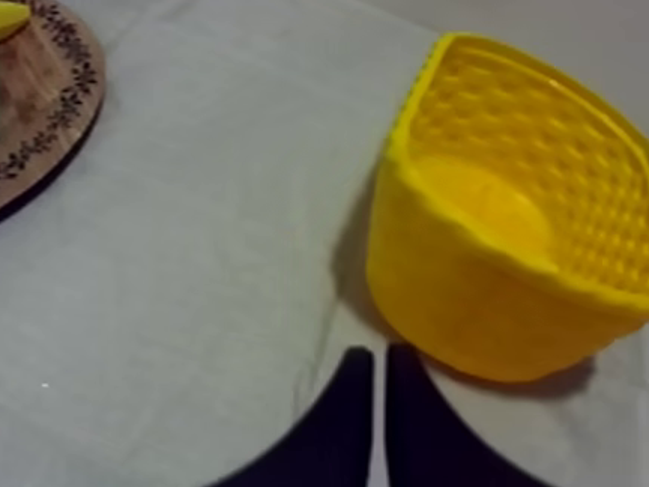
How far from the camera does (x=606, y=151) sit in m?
0.381

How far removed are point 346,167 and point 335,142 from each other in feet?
0.086

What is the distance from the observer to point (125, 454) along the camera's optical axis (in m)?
0.240

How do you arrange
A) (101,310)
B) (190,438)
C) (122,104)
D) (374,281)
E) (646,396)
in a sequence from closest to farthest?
(190,438) → (101,310) → (374,281) → (646,396) → (122,104)

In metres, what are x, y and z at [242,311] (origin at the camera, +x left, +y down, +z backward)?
(0.044, 0.036, -0.308)

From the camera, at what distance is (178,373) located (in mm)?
275

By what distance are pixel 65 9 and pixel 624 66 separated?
56.3 cm

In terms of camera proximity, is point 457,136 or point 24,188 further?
point 457,136

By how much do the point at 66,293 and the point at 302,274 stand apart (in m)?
0.133

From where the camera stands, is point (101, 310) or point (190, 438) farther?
point (101, 310)

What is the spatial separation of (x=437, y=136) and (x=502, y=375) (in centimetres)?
18.7

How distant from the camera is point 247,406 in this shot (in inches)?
10.78

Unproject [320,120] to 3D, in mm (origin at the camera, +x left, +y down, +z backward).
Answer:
(3, -91, -431)

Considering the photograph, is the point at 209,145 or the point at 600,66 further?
the point at 600,66

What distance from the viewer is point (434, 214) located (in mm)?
242

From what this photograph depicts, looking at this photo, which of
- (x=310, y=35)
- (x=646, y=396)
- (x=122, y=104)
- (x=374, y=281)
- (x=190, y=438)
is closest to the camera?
(x=190, y=438)

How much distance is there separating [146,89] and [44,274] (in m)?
0.174

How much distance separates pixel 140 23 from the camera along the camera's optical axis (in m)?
0.455

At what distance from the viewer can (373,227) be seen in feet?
0.991

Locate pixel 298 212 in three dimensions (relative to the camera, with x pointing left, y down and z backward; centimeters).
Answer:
(1.6, -1.9, -36.5)

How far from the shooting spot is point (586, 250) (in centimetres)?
37.8

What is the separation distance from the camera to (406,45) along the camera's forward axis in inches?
21.46

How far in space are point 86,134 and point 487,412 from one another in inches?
11.86
